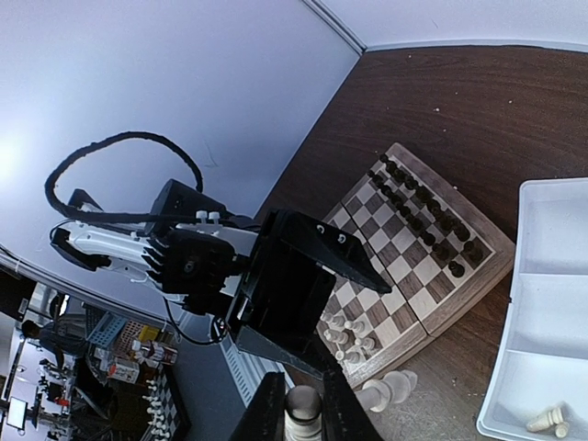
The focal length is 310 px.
Prompt: Figure out the depth difference between the spot at pixel (377, 27) and the closer spot at pixel (82, 198)
Answer in metres. Format: JSON
Response: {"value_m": 0.313}

Prompt: Range to the spot at pixel (447, 357)? Answer in metres. Format: JSON
Response: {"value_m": 0.315}

Prompt: is the spot at pixel (177, 246) further away than 0.4 m from cam
Format: JSON
Response: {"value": false}

Prompt: the depth at the spot at pixel (407, 346)? Answer in metres. Format: JSON
Response: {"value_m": 0.336}

Prompt: How far would I have to move to get from the spot at pixel (144, 332) to the spot at pixel (277, 120) in a straight line? Answer in metres. Format: JSON
Response: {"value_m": 0.791}

Prompt: Tell me how far into the scene the spot at pixel (144, 332) sits, measured from the camera. Answer in metres. Format: JSON
Response: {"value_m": 0.904}

